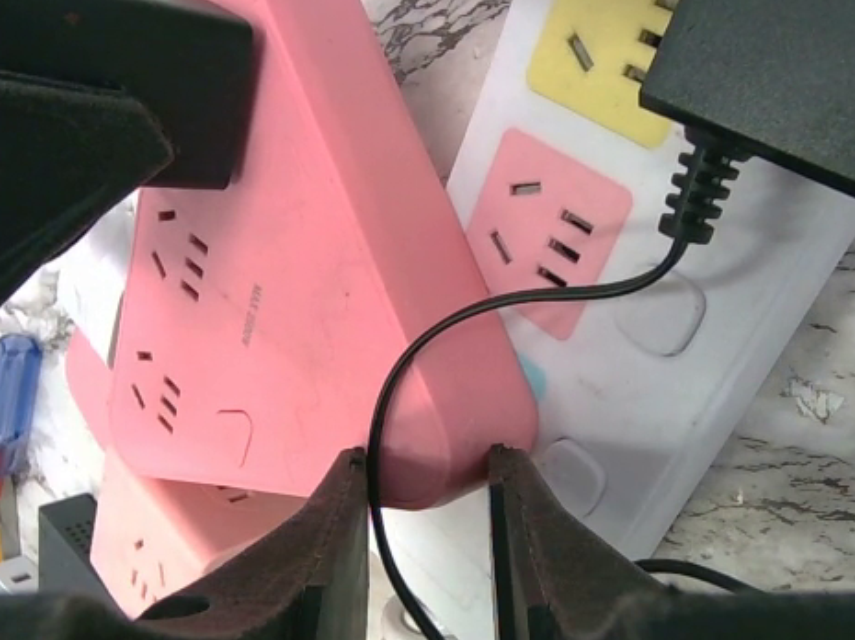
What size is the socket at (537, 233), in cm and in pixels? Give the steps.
True span ≈ 2.9 cm
Endpoints: (511, 290), (573, 158)
Apparent span = √((573 − 511)² + (290 − 158)²) = 146 px
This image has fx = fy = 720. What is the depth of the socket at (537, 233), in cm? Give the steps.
Depth = focal length × true span / apparent span = 720 × 2.9 / 146 = 14.3 cm
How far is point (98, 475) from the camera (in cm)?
34.1
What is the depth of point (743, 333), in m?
0.123
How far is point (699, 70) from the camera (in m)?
0.077
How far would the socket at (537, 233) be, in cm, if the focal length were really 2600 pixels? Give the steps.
Depth = focal length × true span / apparent span = 2600 × 2.9 / 146 = 51.6 cm
